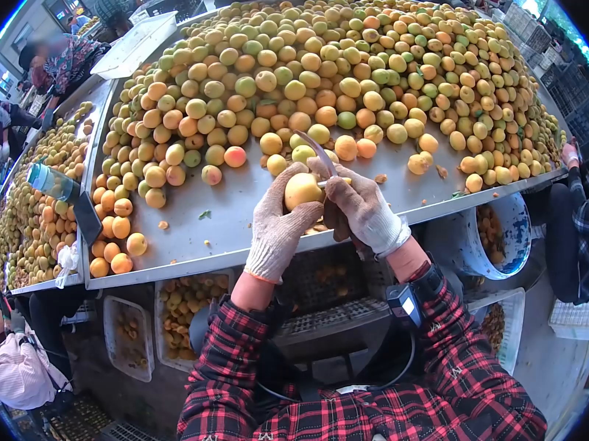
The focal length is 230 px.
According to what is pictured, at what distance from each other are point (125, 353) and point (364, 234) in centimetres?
128.4

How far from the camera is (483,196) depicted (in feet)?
1.233

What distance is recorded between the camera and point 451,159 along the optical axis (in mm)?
471

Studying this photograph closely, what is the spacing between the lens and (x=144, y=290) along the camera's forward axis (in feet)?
2.647

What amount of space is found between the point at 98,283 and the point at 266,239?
0.476 meters

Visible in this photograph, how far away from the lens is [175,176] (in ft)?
1.475

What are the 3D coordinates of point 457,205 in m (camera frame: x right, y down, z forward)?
(0.324, -0.032, 0.366)

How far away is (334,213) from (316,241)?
100 mm

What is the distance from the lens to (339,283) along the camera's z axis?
77.3cm

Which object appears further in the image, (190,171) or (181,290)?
(181,290)

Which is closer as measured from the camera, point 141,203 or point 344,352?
point 141,203

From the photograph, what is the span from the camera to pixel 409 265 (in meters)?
0.260

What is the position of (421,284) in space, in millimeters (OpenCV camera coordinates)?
(166, 83, 255)

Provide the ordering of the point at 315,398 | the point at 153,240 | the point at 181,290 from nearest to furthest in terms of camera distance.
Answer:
1. the point at 315,398
2. the point at 153,240
3. the point at 181,290

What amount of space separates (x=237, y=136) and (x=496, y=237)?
0.895 metres

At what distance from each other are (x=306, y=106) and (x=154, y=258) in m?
0.497

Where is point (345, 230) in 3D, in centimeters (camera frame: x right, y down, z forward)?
(6.7, 1.3, 29.4)

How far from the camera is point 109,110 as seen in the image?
54.2 cm

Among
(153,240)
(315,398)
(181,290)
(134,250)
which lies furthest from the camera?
(181,290)

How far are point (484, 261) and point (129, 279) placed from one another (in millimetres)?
879

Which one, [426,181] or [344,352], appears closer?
[426,181]

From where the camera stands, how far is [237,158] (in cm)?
45.2

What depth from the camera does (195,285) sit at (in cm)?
76.5
